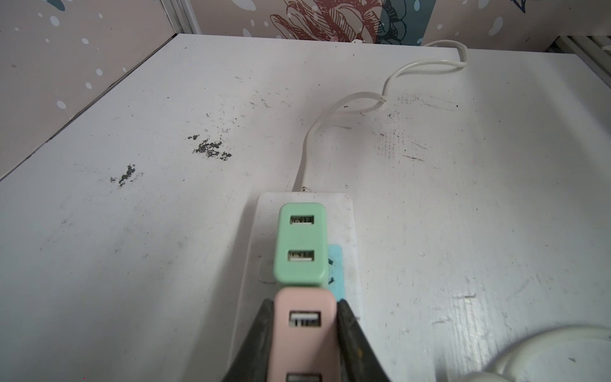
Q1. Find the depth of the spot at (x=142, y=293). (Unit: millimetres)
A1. Around 168 millimetres.

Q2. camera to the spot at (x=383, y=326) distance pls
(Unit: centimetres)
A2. Around 14.8 centimetres.

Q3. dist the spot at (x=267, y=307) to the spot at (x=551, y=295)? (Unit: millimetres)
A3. Around 206 millimetres.

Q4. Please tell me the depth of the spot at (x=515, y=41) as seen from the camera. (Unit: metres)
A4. Around 0.387 metres.

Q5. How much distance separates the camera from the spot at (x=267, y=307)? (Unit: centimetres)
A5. Around 8.5 centimetres.

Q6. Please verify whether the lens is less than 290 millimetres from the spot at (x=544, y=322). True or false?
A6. True.

